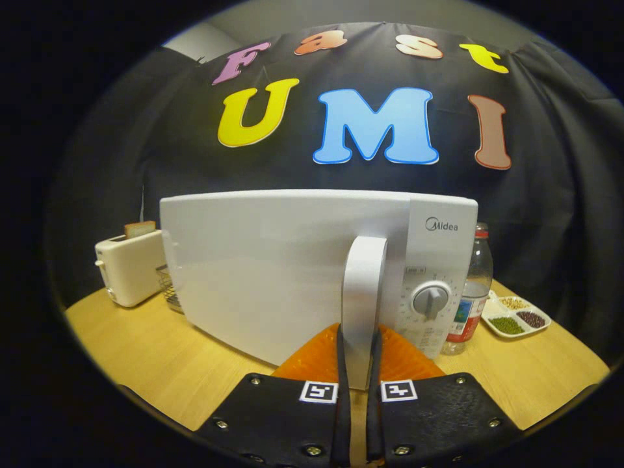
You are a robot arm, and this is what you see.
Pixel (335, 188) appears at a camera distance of 55 cm.
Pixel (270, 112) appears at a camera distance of 57 cm.
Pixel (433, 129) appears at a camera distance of 44 cm.
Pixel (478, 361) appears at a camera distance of 18 cm.
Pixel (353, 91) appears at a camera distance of 48 cm.
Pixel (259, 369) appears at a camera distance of 22 cm.
